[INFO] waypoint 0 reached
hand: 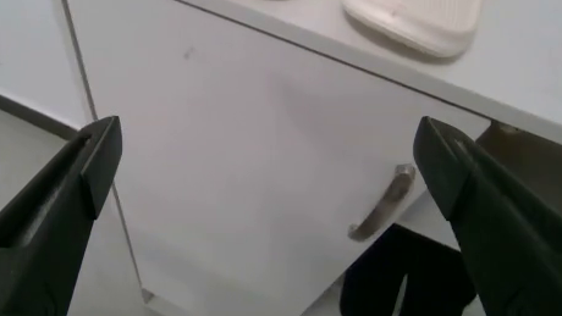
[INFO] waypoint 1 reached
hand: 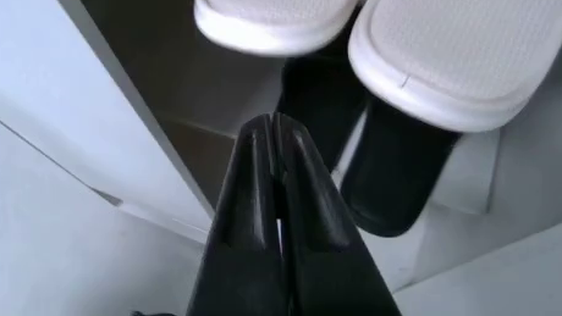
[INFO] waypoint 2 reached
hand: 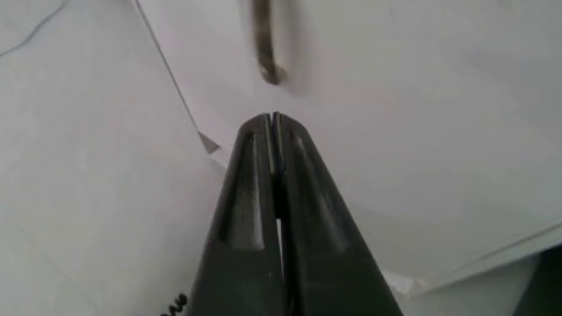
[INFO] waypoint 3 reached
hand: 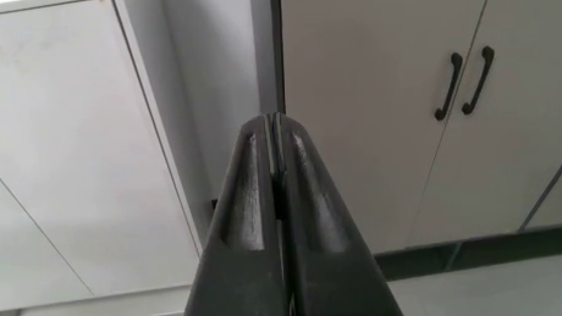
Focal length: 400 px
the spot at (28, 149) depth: 25 in
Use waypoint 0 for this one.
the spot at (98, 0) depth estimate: 10 in
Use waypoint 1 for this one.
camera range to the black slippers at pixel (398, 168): 15 in
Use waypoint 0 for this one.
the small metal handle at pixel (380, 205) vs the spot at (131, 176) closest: The small metal handle at pixel (380, 205)
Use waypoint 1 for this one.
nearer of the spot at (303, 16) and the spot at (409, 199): The spot at (303, 16)
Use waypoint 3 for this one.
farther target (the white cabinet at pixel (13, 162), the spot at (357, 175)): The spot at (357, 175)
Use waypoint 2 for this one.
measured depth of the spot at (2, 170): 42 in
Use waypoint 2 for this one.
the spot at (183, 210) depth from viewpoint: 39 in
